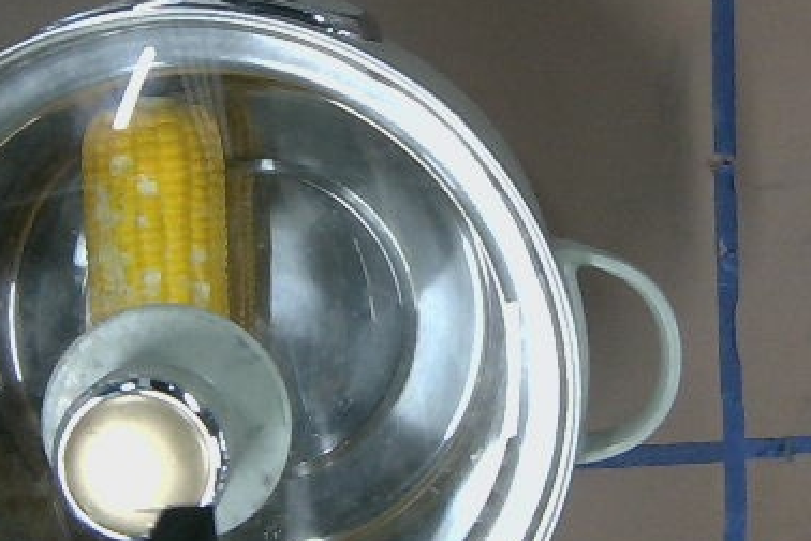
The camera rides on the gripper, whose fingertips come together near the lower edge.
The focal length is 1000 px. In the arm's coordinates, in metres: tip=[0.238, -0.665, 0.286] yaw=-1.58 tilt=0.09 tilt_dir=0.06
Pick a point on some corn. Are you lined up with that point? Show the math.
Corn: at (157, 168)
Where the gripper would land: (476, 289)
Error right in the image ≈ -0.110 m
Error up in the image ≈ 0.052 m
Image right, in the arm's axes = (cos(yaw), sin(yaw)) = (cos(-1.58), sin(-1.58)) = (-0.009, -1.000)
Image up, in the arm's axes = (-sin(yaw), cos(yaw)) = (1.000, -0.009)
Move = error right × image right + error up × image up = -0.110 × (-0.009, -1.000) + 0.052 × (1.000, -0.009) = (0.053, 0.110) m
Goal = tip + move = (0.238, -0.665) + (0.053, 0.110) = (0.291, -0.555) m
Distance to move = √(0.053² + 0.110²) = 0.122 m
Lined up (within 0.02 m)? 0.122 ≥ 0.02, so no
